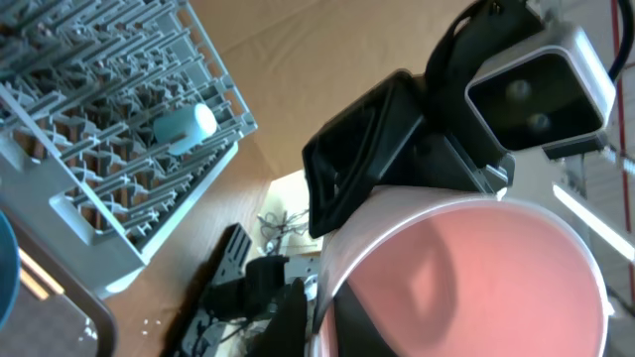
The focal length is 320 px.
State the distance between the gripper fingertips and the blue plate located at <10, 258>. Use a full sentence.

The distance from the fingertips to the blue plate located at <10, 258> is 0.334 metres.

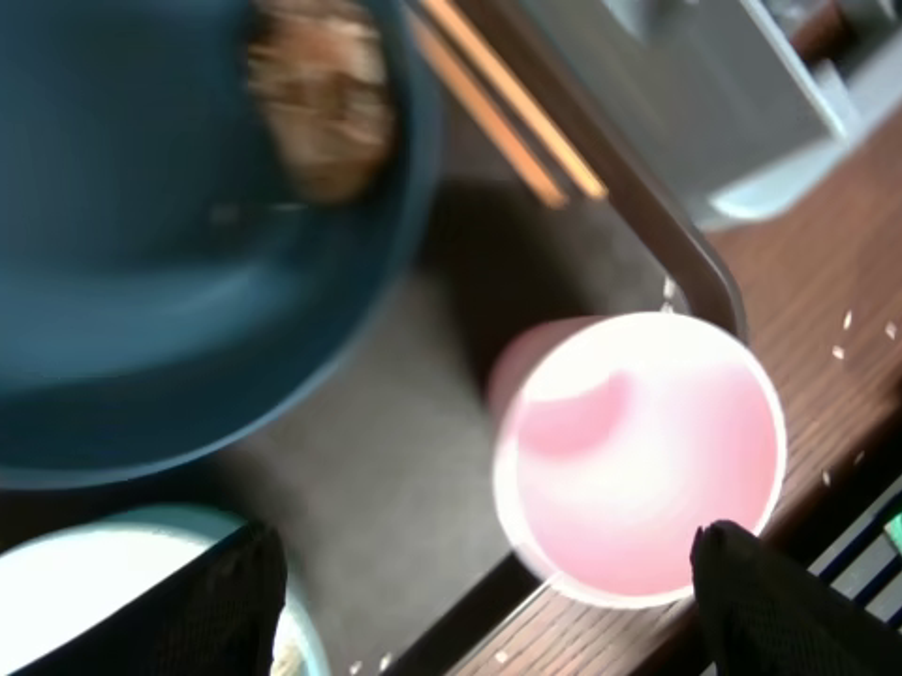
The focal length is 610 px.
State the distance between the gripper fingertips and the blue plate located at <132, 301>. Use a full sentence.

The distance from the fingertips to the blue plate located at <132, 301> is 0.171 metres.

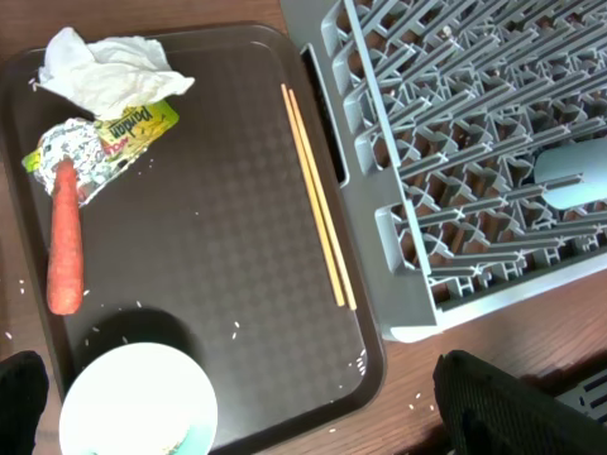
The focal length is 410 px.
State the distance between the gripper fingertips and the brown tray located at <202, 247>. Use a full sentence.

The distance from the fingertips to the brown tray located at <202, 247> is 0.300 metres.

